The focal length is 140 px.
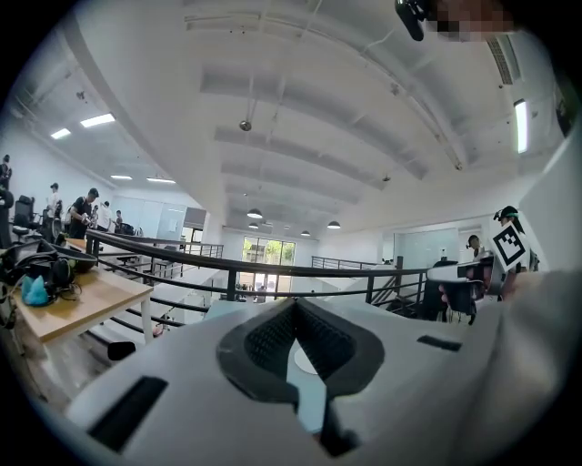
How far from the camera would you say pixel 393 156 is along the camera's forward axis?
2.58 meters

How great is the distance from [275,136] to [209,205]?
289.6 centimetres

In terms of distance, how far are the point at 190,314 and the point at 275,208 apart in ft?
17.32

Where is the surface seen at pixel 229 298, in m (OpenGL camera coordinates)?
(-0.466, -0.499, -0.917)

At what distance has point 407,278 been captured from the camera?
11.522ft

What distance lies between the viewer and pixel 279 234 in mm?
7085

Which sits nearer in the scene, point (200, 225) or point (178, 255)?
point (178, 255)

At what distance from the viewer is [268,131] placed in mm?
2729

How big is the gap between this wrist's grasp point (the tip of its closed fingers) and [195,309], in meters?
1.16

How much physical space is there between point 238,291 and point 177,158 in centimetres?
245.7

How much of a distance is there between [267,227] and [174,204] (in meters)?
4.22

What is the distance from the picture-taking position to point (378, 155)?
2.91m

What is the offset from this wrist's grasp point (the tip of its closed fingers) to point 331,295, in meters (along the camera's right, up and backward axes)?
(0.360, -0.541, -1.091)

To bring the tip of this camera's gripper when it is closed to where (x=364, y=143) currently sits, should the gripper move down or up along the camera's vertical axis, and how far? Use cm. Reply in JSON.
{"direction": "up", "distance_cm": 196.1}

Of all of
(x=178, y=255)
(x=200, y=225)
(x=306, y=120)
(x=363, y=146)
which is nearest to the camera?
(x=178, y=255)

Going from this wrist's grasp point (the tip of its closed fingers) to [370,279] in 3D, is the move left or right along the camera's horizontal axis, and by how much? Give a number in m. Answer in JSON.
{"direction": "right", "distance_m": 0.853}

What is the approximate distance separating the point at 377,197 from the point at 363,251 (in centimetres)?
221.6

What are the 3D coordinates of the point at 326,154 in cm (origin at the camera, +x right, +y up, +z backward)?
(90.3, 208.4, -335.2)

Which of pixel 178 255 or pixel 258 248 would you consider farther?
pixel 258 248

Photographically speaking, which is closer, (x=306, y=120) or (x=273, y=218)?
(x=306, y=120)

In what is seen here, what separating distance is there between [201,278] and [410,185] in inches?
280.96

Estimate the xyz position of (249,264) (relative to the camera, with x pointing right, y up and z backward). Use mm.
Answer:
(-318, -242, -990)

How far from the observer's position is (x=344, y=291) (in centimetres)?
125.9

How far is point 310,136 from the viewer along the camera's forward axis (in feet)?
9.24

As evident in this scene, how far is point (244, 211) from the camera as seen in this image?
21.229 feet

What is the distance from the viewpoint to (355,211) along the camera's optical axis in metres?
5.67

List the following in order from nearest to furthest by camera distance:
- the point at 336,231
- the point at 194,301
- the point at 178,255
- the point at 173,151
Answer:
the point at 178,255
the point at 173,151
the point at 194,301
the point at 336,231
